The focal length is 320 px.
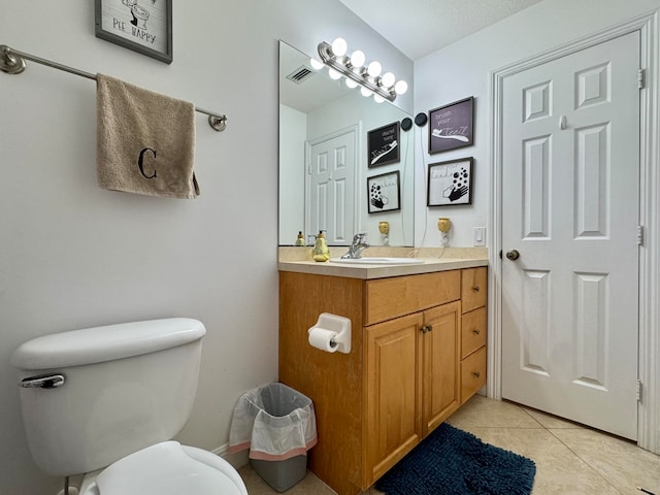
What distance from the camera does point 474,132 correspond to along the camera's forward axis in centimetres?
203

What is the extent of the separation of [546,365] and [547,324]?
0.77 ft

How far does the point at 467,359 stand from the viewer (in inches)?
69.8

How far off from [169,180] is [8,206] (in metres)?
0.42

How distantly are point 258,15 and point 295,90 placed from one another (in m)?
0.34

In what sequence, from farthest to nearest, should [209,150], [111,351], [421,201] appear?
[421,201]
[209,150]
[111,351]

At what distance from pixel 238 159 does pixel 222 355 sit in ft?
2.73

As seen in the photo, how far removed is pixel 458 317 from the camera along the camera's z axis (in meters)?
1.67

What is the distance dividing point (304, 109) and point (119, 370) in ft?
4.50

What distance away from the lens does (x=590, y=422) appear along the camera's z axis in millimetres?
1647

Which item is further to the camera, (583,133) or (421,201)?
(421,201)

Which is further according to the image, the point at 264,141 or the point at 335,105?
the point at 335,105

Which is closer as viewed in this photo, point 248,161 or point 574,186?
point 248,161

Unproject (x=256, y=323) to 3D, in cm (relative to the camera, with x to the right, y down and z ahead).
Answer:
(-33, 34, 143)

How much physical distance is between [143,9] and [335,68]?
969 millimetres

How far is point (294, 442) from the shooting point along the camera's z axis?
122cm

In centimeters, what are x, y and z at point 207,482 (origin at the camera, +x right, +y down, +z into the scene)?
(-29, 56, 76)

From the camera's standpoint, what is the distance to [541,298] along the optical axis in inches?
70.7

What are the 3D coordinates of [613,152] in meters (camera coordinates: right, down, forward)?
(1.39, -0.47, 1.56)

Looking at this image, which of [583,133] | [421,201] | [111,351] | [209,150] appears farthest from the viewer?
[421,201]

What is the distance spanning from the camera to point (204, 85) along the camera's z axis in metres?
1.27

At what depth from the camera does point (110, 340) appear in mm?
855

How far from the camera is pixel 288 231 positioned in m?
1.56
